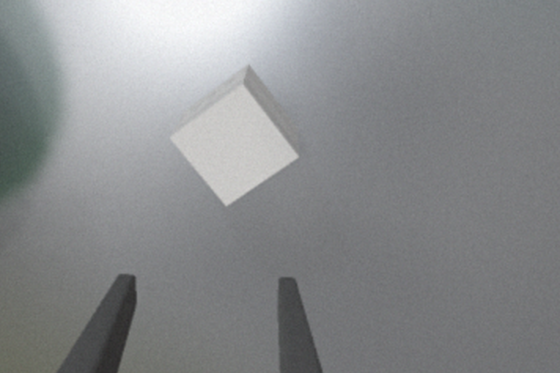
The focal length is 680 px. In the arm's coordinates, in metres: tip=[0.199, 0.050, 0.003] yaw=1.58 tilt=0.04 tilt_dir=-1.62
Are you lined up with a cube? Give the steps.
Cube: at (236, 136)
Going straight down, the gripper lands at: (241, 136)
Error right in the image ≈ -0.002 m
Error up in the image ≈ 0.000 m
Image right, in the arm's axes = (cos(yaw), sin(yaw)) = (cos(1.58), sin(1.58)) = (-0.009, 1.000)
Image up, in the arm's axes = (-sin(yaw), cos(yaw)) = (-1.000, -0.009)
Move = error right × image right + error up × image up = -0.002 × (-0.009, 1.000) + 0.000 × (-1.000, -0.009) = (0.000, -0.002) m
Target = tip + move = (0.199, 0.050) + (0.000, -0.002) = (0.199, 0.048) m
Length of the move = √(0.000² + (-0.002)²) = 0.002 m
Lined up (within 0.02 m)? 0.002 < 0.02, so yes
